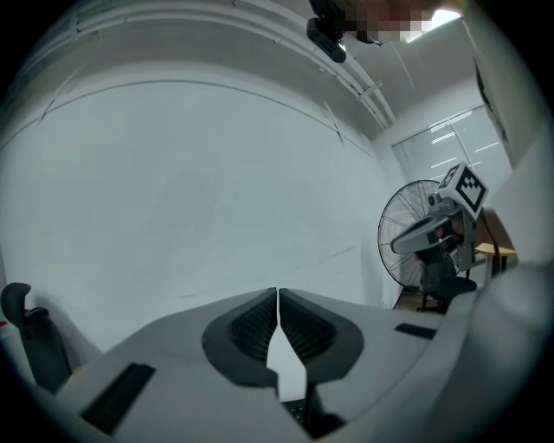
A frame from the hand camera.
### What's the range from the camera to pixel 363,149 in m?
1.458

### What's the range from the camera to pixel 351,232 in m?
0.849

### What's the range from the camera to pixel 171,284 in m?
0.319

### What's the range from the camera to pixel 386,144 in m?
1.715

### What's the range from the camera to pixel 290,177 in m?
0.653

